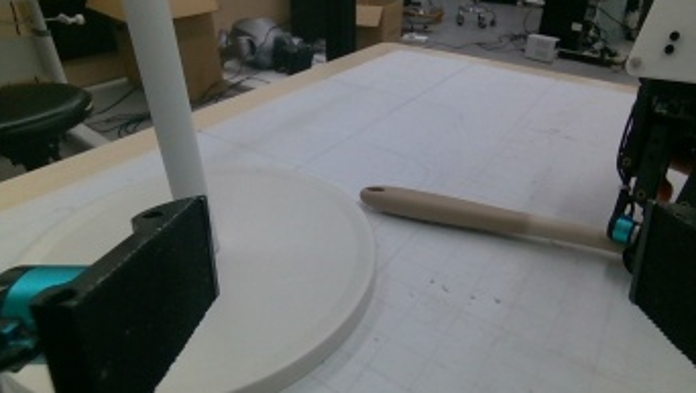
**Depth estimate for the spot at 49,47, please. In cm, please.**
175

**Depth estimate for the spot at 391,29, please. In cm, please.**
268

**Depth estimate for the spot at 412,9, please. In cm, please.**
371

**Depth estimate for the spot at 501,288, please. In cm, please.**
26

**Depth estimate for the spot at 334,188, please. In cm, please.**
34

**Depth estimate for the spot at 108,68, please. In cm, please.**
238

